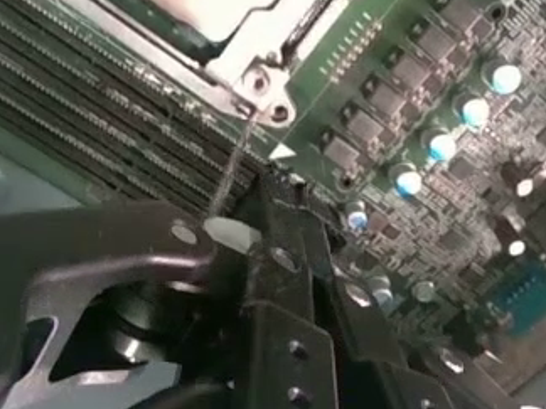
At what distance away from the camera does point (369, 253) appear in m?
0.232

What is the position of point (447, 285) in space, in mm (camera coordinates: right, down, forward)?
(62, 29, 239)

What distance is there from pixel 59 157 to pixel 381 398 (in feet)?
0.492

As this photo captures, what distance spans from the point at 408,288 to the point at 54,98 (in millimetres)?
136

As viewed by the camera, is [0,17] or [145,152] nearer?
[0,17]

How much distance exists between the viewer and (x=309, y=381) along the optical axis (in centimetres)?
8.5

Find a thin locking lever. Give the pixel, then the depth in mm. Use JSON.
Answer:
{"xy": [226, 177], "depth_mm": 215}

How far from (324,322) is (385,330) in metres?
0.010

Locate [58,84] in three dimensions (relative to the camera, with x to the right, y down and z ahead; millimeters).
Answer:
(-64, -36, 199)

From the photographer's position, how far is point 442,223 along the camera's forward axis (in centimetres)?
22.8

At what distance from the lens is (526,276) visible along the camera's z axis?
234 millimetres

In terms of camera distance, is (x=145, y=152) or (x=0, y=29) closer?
(x=0, y=29)

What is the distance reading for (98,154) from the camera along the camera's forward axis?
0.210 metres

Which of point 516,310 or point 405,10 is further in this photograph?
point 516,310

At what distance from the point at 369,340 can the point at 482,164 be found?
126 mm

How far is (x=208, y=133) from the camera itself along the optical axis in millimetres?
209

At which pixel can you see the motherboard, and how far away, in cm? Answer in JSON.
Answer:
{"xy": [489, 2], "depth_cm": 19.7}

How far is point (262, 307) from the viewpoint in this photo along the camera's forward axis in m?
0.098

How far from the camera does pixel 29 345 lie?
8.9cm
